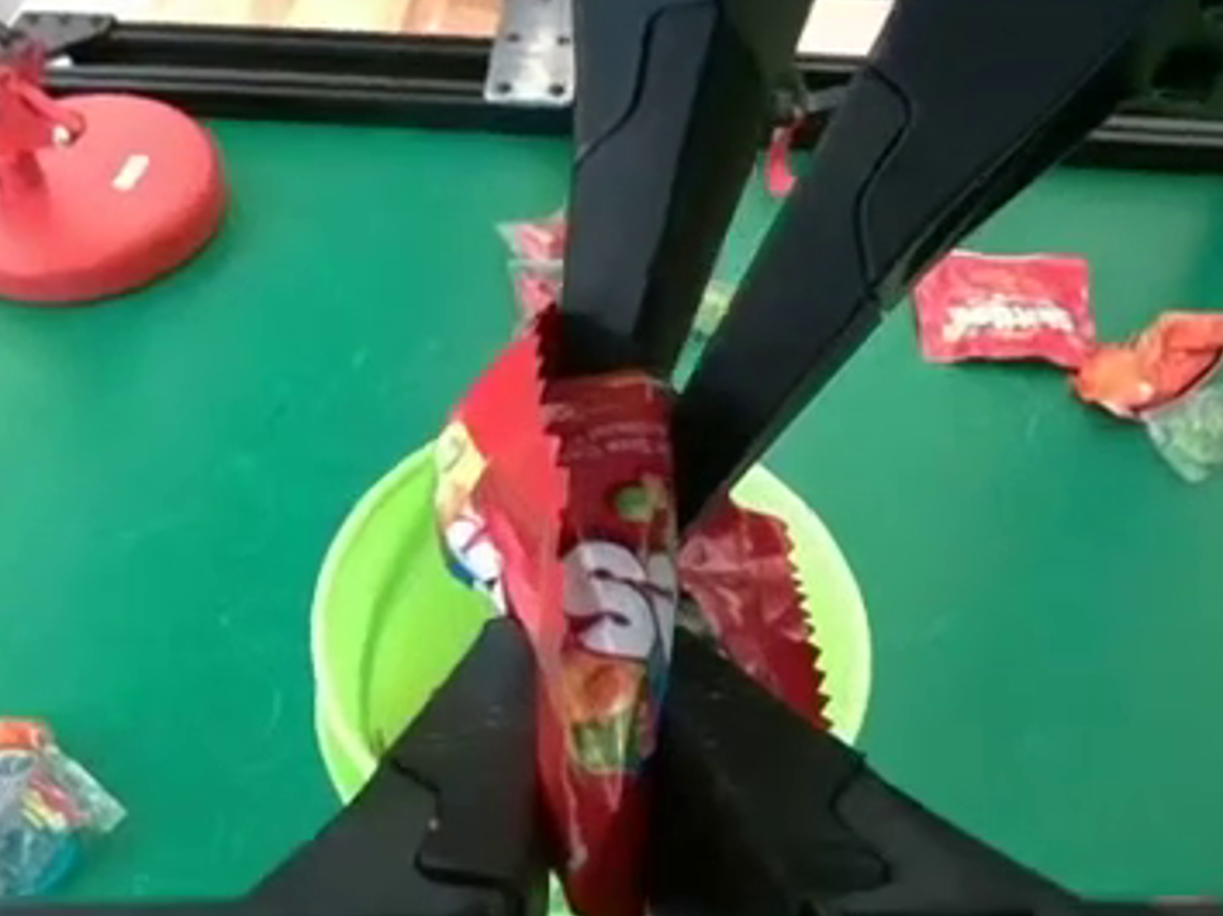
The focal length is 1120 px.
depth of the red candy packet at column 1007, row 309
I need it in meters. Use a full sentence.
The camera is separated from the red candy packet at column 1007, row 309 by 0.533 meters.
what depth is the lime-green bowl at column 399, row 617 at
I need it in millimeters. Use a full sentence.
The distance between the lens and the lime-green bowl at column 399, row 617 is 349 millimeters.
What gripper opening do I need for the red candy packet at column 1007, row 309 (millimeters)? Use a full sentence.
The red candy packet at column 1007, row 309 measures 82 millimeters across.
